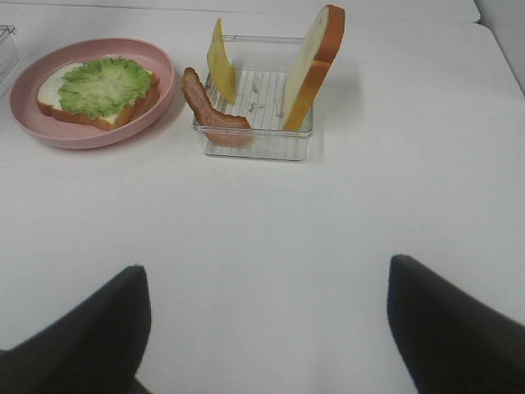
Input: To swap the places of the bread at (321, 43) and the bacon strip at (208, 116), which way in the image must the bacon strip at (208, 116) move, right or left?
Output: right
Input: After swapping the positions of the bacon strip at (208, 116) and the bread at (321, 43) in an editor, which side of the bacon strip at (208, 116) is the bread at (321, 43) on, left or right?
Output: left
